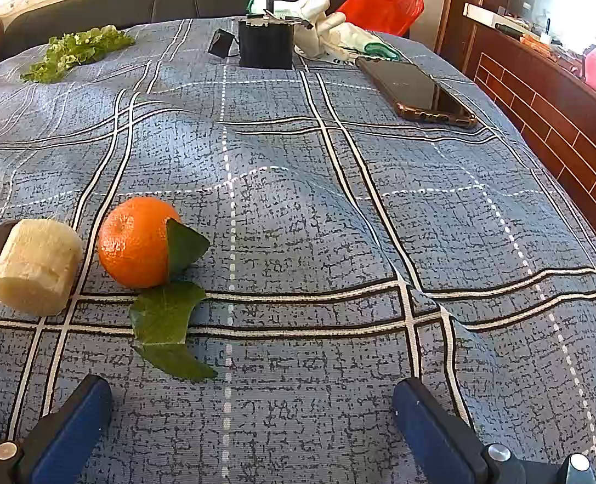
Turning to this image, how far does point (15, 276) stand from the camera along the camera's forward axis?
0.091 meters

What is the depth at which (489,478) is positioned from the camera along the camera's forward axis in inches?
2.11

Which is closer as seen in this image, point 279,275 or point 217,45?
point 279,275

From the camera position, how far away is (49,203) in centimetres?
15.8

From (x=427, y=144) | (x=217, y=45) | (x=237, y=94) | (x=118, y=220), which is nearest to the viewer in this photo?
(x=118, y=220)

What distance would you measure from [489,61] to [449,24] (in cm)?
43.2

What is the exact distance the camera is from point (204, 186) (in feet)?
0.577

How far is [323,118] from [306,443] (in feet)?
0.700

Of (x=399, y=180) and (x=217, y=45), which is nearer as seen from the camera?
(x=399, y=180)

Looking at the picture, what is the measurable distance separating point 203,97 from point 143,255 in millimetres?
191

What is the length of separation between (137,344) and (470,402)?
0.126m

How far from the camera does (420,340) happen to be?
0.116 metres

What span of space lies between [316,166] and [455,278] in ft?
0.340

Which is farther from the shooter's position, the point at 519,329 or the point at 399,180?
the point at 399,180

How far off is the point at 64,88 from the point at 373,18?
98.8cm

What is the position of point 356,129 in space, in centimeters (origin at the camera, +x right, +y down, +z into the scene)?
(4.4, -8.2, 23.3)

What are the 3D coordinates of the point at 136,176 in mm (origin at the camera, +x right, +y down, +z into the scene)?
(-94, -41, 180)

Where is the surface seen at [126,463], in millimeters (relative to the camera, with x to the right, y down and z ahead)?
(-54, 71, 81)

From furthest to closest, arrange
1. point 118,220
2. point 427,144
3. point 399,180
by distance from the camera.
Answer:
point 427,144 → point 399,180 → point 118,220

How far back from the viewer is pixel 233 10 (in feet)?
3.702

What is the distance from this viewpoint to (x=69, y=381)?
0.096 metres

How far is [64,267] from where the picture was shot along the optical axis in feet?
0.361

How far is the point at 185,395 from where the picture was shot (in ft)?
0.333
